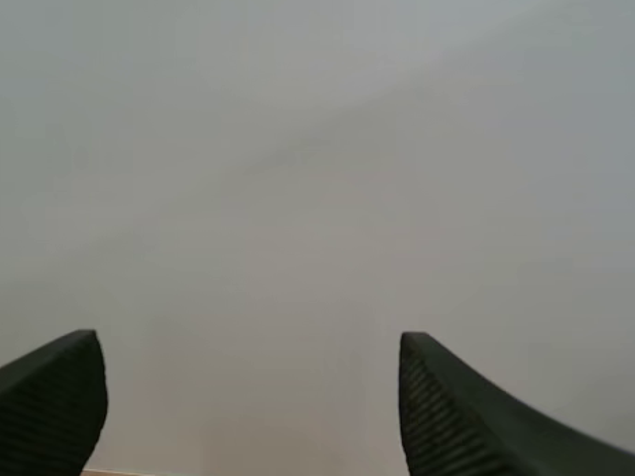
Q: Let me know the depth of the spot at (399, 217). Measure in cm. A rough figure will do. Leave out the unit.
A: 27
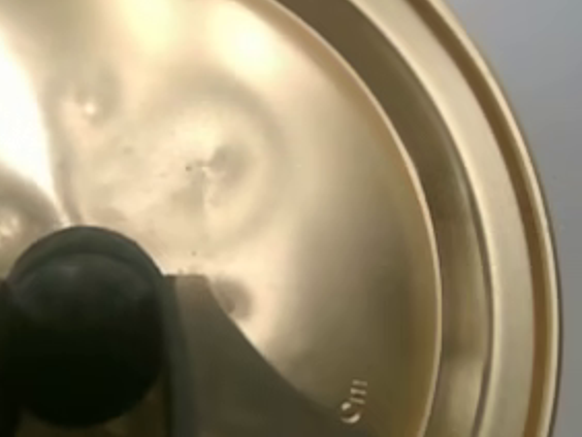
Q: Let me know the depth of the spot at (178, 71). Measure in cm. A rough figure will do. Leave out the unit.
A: 15
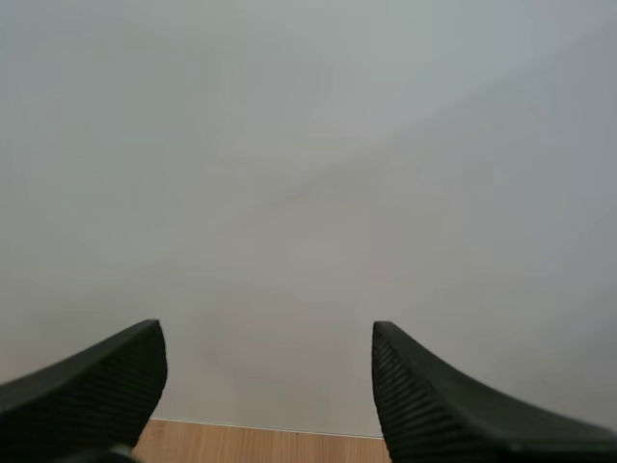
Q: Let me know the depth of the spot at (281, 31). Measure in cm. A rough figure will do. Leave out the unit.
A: 19
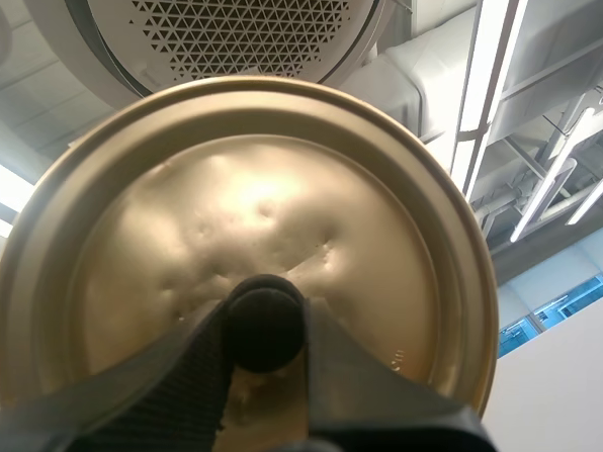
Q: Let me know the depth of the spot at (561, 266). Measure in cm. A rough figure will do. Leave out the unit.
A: 585
